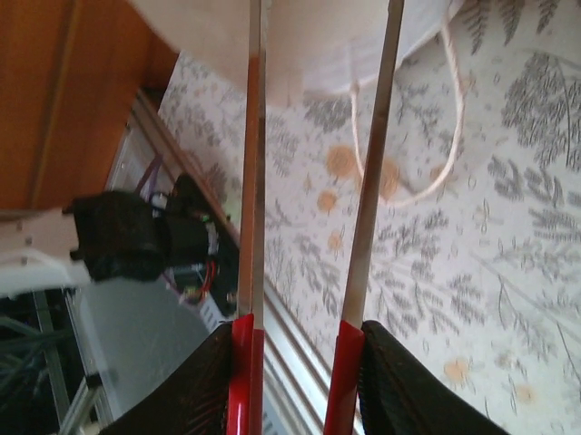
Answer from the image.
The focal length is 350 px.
<question>The point at <323, 410> and the point at <189, 315>: how much farther off is the second one in m?</question>
<answer>0.153 meters</answer>
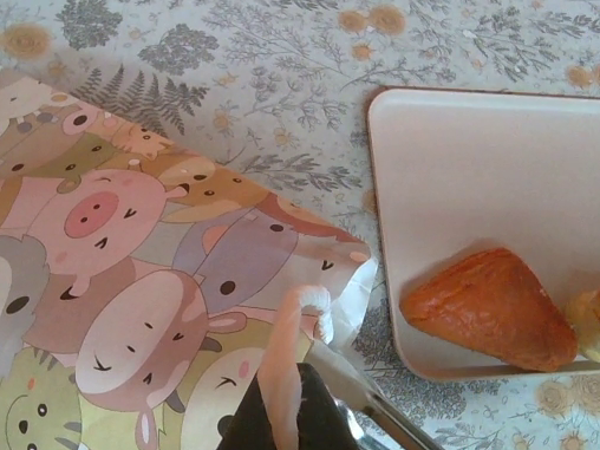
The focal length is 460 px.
<question>The point at <555, 354> and the point at <424, 116>: how much farther off is the second one in m?</question>
<answer>0.090 meters</answer>
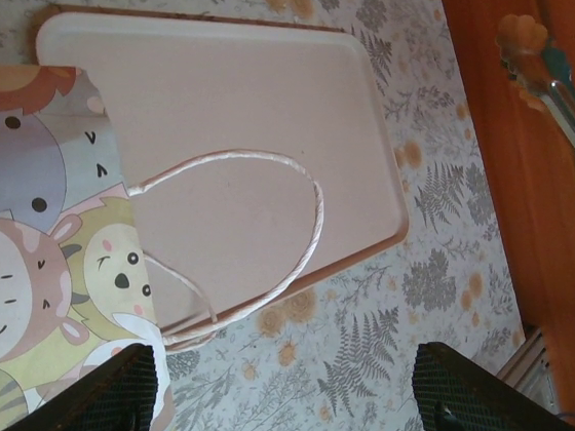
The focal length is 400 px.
<question>The point at <160, 298> and the point at <471, 299>: how much farther off is the second one in m?</question>
<answer>0.303 meters</answer>
